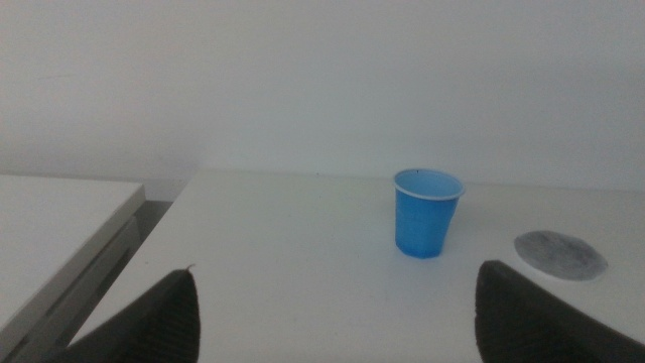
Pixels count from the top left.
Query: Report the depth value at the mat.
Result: 0.476 m from the camera.
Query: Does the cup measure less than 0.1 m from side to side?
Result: yes
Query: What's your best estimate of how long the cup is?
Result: close to 0.096 m
